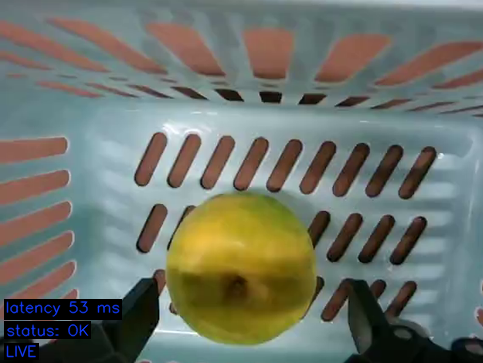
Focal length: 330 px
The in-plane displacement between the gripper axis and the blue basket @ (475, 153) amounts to 5.4 in to the right and 2.3 in up.
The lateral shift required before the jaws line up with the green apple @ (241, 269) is 0.3 in to the left.
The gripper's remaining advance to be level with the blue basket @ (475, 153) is 2.5 in.
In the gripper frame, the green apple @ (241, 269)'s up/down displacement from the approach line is 0.3 in up.
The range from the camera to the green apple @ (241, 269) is 6.2 in.
